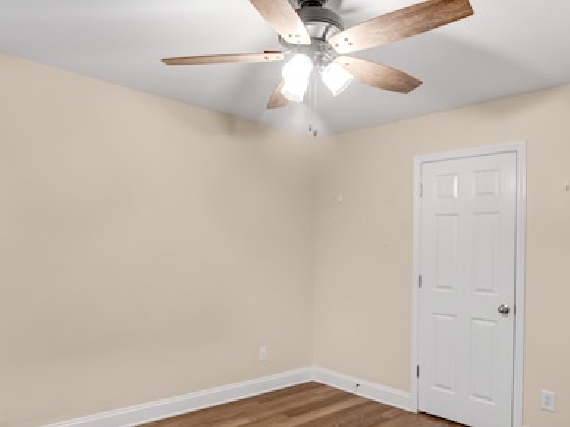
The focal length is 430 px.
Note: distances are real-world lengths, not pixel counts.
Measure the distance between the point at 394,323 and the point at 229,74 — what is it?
2525 mm

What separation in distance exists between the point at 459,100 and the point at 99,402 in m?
3.52

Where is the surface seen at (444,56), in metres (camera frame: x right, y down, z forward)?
(0.95, -0.93, 2.74)

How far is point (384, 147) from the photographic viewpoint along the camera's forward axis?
13.5 ft

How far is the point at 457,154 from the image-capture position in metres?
3.62

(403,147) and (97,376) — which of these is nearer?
(97,376)

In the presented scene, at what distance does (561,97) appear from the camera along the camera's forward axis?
10.4 ft

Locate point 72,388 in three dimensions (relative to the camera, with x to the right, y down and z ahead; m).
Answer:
(-1.48, 1.22, 2.83)

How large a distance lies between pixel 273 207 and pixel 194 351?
61.4 inches

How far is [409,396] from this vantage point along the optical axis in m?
3.68

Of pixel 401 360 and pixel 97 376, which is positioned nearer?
pixel 97 376

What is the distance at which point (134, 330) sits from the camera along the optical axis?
3175mm

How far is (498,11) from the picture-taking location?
7.35 feet

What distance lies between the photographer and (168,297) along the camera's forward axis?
11.1 feet

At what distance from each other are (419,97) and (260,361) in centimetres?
267

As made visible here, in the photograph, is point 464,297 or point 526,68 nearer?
point 526,68

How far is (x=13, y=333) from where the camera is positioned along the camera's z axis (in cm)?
261

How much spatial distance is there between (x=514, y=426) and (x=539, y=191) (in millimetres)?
1695

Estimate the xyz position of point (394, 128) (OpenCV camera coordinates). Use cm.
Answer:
(97, -75, 405)

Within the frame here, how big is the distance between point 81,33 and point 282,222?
245cm

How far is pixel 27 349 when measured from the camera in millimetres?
2654
